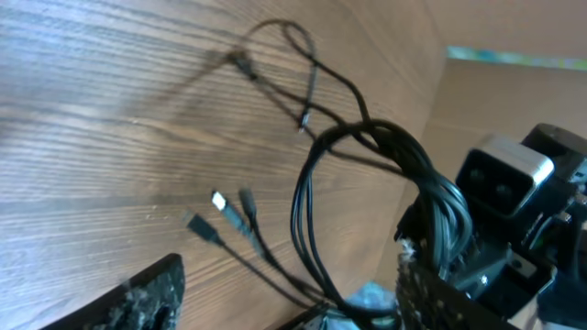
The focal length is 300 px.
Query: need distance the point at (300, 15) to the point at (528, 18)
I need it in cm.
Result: 59.8 cm.
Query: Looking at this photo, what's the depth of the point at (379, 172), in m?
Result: 0.769 m.
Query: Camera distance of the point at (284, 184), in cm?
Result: 45.4 cm.
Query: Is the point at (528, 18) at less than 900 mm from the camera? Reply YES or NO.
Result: YES.
